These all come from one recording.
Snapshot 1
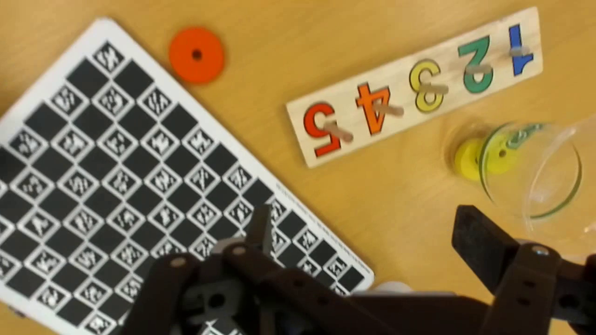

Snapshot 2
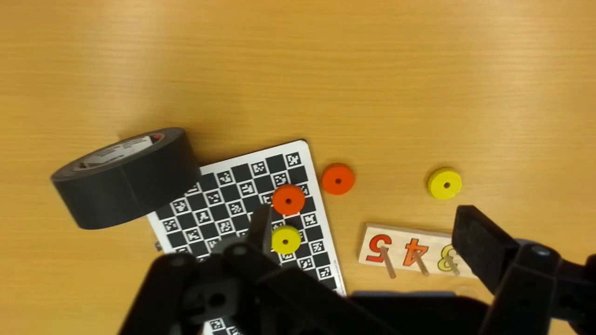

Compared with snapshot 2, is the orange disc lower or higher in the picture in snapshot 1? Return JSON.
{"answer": "higher"}
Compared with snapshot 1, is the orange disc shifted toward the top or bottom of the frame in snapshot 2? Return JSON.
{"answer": "bottom"}
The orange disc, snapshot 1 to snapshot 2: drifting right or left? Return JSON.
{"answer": "right"}
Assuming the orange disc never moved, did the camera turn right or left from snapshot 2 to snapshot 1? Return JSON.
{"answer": "right"}
